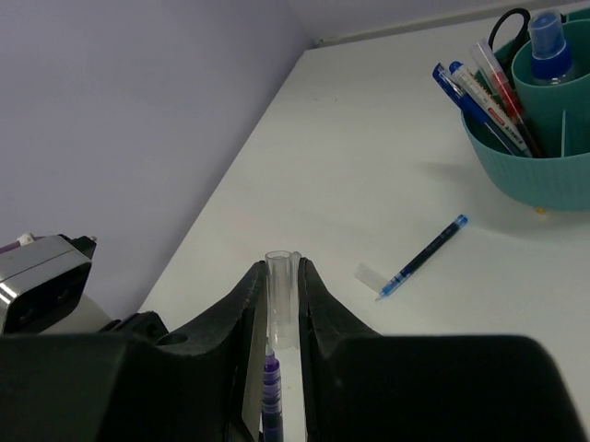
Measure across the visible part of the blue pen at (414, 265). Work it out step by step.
True span ≈ 12.1 cm
Endpoints: (377, 300), (465, 217)
Span in the image = √((465 - 377)² + (300 - 217)²) = 121 px
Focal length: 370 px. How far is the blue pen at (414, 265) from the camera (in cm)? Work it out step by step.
Distance from the camera = focal length × true span / span in the image = 370 × 12.1 / 121 = 37.0 cm
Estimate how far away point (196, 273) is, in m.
0.60
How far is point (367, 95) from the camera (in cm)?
55.6
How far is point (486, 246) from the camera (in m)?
0.34
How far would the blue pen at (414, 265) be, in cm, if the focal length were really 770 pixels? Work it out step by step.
Distance from the camera = focal length × true span / span in the image = 770 × 12.1 / 121 = 77.0 cm
